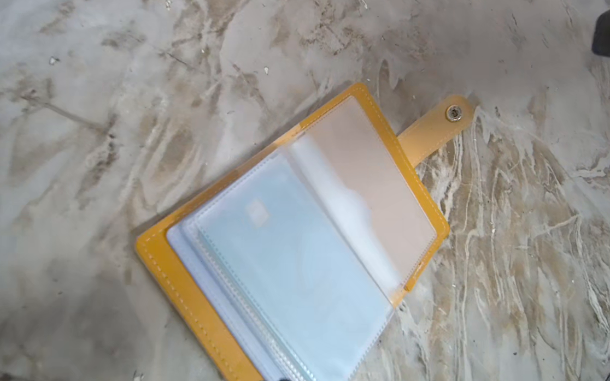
1. Along the viewing direction, how far away is the spot at (309, 174)?
Roughly 189 mm.
2. Distance of the spot at (444, 378) from the lens?
I'd estimate 209 mm.
3. distance from camera to the spot at (462, 296)?
The camera is 235 mm from the spot at (462, 296).
